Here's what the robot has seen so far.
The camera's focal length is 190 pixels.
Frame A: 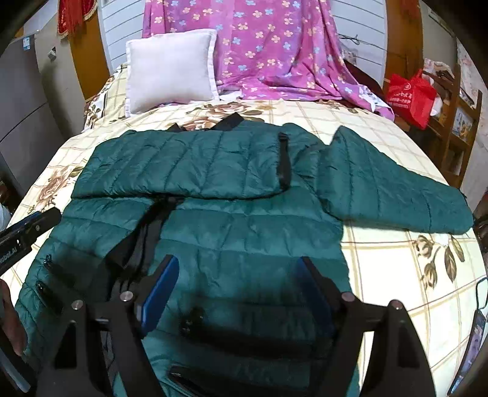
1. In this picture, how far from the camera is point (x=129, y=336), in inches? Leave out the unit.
1.9
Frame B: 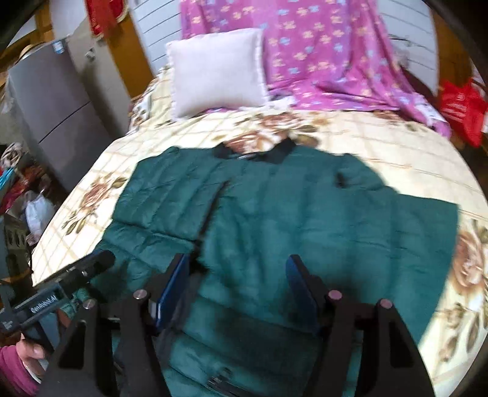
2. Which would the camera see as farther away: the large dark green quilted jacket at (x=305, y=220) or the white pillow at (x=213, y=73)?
white pillow
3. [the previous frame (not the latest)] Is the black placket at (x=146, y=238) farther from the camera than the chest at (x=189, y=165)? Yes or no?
no
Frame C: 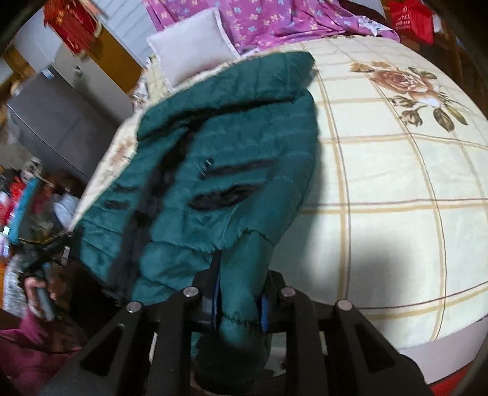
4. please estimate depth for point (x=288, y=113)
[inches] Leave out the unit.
9.0
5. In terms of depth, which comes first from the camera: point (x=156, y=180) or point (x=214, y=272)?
point (x=214, y=272)
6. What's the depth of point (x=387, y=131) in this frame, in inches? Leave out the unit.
6.5
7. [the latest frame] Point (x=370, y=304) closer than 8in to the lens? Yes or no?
yes
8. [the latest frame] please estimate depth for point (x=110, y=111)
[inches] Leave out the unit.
55.9
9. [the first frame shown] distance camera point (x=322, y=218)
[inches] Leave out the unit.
7.6
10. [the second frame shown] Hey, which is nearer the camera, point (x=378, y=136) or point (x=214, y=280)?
point (x=214, y=280)
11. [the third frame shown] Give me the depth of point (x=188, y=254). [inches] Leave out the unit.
7.2
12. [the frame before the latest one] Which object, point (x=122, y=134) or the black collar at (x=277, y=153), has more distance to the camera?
point (x=122, y=134)
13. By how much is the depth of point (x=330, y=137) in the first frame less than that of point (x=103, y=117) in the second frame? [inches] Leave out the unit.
36.7
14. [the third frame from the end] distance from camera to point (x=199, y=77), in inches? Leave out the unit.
24.1
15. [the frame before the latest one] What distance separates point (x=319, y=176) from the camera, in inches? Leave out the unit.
8.8
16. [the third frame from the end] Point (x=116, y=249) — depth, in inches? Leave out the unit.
6.6
